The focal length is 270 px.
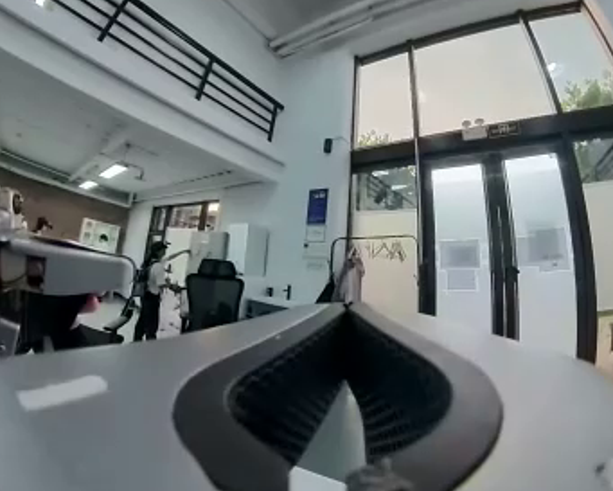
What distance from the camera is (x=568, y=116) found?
1694 mm

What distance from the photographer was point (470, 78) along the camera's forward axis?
242.1 centimetres

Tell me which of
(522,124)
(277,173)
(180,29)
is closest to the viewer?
(522,124)

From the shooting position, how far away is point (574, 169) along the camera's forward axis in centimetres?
173.5

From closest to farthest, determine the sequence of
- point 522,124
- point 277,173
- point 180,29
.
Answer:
point 522,124, point 180,29, point 277,173

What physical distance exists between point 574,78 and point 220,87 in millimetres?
4311

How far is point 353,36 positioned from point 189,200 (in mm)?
4342

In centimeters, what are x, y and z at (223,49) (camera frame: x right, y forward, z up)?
(-123.7, 302.0, 257.6)

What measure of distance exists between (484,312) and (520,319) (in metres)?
0.343

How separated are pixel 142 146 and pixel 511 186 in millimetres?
4716

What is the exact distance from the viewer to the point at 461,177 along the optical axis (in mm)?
2499

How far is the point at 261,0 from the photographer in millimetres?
3303

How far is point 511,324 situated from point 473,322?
35.6cm

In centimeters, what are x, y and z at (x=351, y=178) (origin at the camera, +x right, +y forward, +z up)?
(57.3, 336.9, 84.4)

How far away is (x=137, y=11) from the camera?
202.6 cm

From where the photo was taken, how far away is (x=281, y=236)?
3.650 m

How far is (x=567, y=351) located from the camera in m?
1.795

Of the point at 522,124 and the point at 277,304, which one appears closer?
the point at 522,124

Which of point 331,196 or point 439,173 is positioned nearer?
point 439,173

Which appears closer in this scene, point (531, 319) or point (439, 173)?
point (531, 319)

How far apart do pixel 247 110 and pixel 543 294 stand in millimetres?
4072

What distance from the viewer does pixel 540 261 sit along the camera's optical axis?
1.993 meters

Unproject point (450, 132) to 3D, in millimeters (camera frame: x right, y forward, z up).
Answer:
(1594, 2527, 1200)
